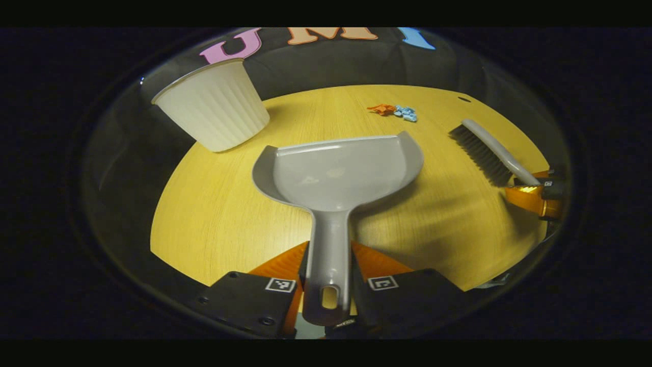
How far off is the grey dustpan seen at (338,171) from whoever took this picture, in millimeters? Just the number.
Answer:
211
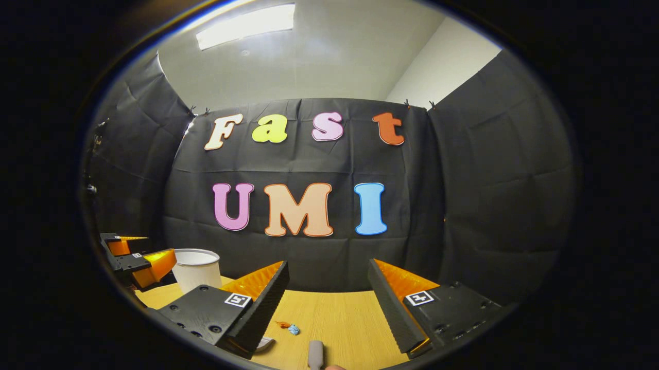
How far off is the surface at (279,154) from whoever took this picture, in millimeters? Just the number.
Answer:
893
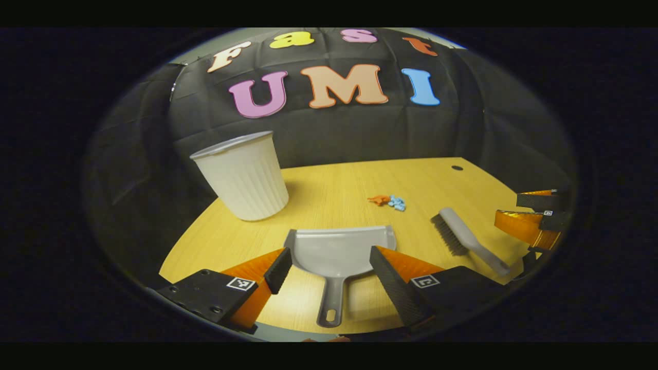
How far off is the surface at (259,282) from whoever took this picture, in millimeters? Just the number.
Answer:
74
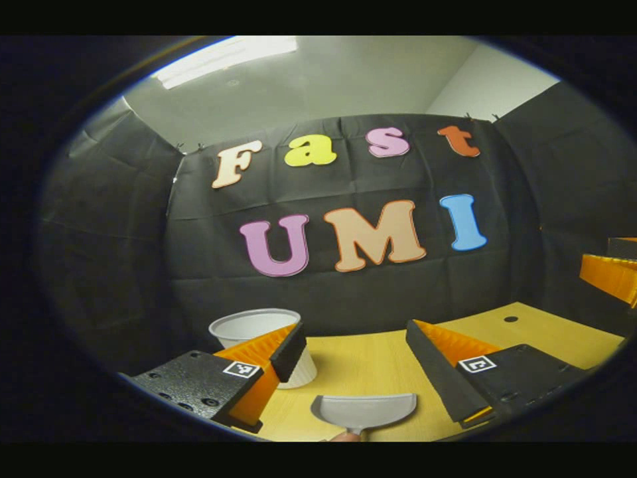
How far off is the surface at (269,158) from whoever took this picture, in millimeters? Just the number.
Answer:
660
